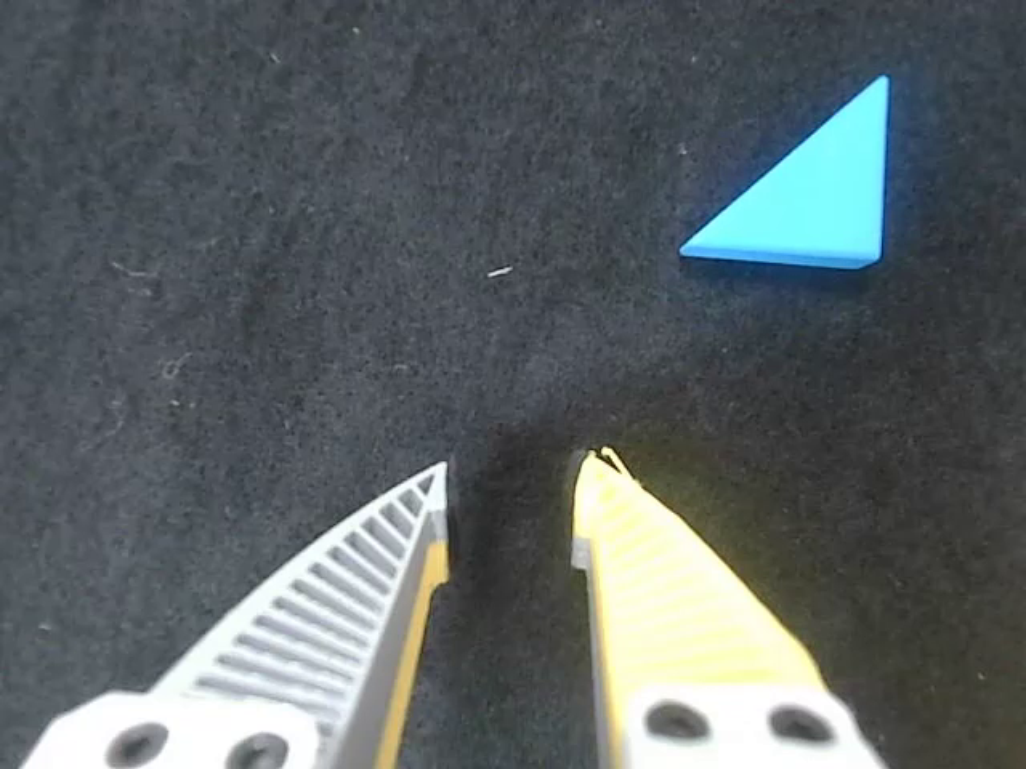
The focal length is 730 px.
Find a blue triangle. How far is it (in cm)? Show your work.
Pixel: (818, 199)
Opposite edges: (780, 161), (870, 265)
Size in the image = sqrt((870 - 780)^2 + (265 - 161)^2) = 138 px
True size: about 2.4 cm
Depth = focal length * true size / size in the image = 730 * 2.4 / 138 = 12.7 cm
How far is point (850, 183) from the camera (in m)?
0.127
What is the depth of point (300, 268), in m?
0.133
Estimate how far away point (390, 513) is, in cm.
11.2
